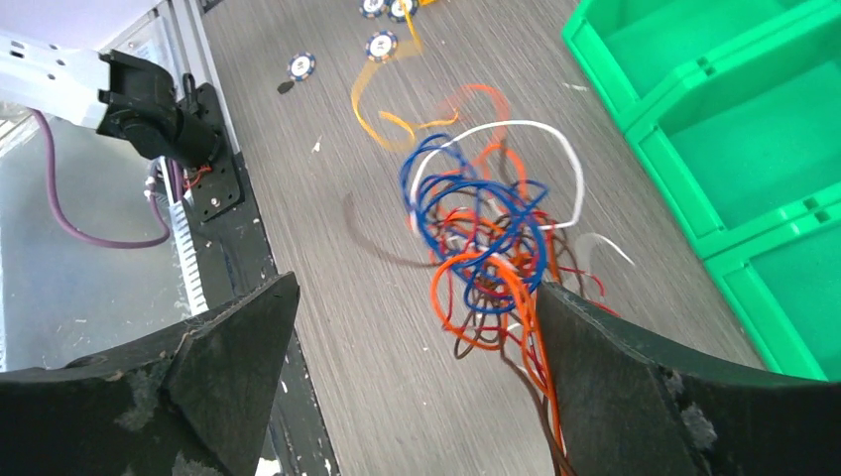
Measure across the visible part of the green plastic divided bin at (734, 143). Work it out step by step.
Physical size ≈ 12.2 cm
Edges: (727, 56), (798, 216)
Apparent size = √((798 − 727)² + (216 − 56)²) = 175 px
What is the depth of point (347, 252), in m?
0.465
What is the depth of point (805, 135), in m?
0.343
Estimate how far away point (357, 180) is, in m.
0.481
